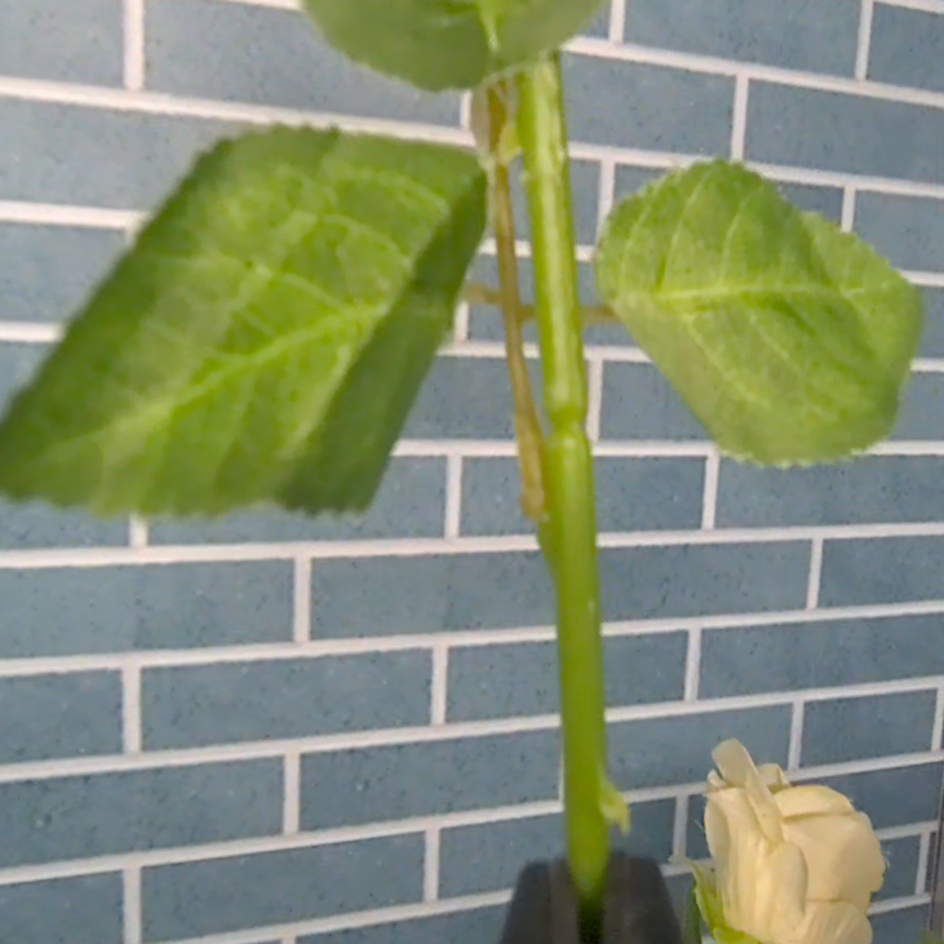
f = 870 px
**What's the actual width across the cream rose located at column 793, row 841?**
5.6 cm.

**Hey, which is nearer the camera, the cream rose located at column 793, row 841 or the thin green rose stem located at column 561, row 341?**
The thin green rose stem.

